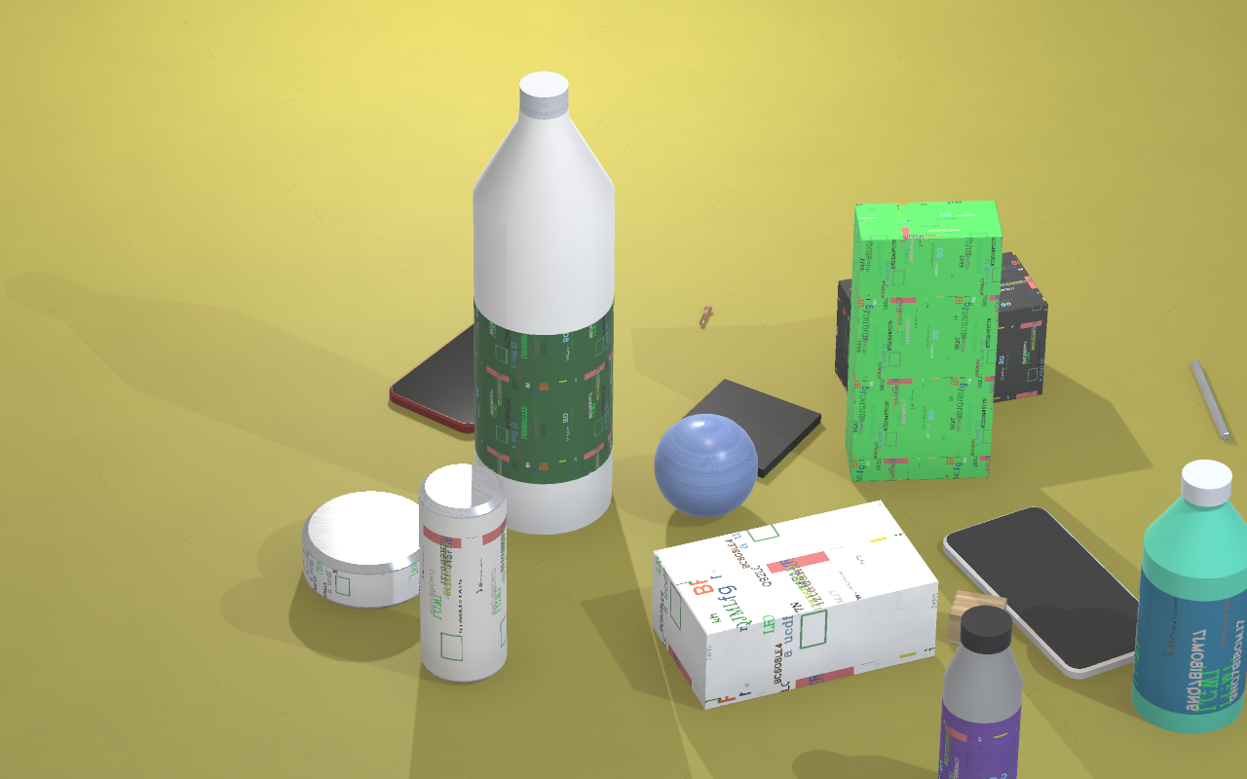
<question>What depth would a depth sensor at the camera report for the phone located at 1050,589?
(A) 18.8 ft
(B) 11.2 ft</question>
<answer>B</answer>
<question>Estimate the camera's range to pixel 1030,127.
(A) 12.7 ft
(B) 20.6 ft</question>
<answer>A</answer>
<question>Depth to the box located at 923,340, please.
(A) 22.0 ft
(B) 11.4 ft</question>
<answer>B</answer>
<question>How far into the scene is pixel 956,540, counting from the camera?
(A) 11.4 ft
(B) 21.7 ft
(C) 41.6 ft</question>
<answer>A</answer>
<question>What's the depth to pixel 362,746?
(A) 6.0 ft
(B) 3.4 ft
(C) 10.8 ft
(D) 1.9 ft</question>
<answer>C</answer>
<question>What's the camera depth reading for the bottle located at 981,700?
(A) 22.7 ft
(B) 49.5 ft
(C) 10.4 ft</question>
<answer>C</answer>
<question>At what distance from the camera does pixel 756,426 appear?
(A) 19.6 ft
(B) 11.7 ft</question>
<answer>B</answer>
